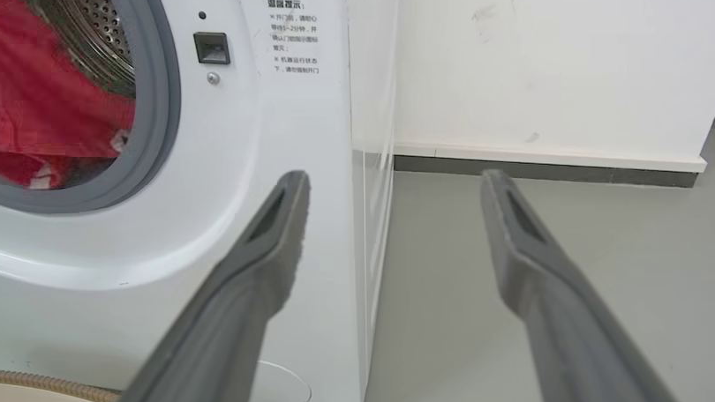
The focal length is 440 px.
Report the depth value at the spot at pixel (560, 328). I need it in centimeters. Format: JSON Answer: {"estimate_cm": 7.2}
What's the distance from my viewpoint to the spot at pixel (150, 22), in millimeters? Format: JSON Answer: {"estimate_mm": 300}
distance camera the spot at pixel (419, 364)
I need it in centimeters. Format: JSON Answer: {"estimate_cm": 64.5}
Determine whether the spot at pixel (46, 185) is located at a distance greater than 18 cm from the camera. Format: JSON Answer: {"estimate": true}
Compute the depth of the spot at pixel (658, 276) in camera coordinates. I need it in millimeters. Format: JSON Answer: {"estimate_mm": 740}
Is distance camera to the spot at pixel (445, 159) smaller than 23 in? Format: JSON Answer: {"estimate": false}
